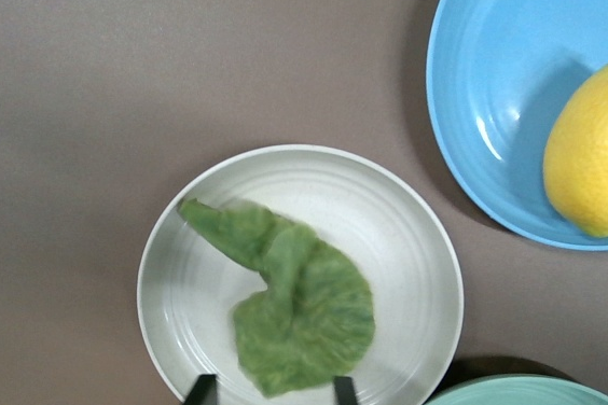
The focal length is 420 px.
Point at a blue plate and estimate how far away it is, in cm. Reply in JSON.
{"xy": [511, 52], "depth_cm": 22.6}
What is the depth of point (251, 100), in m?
0.25
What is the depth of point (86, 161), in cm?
26.5
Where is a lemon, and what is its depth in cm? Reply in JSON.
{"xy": [593, 154], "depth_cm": 19.5}
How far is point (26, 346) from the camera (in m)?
0.30
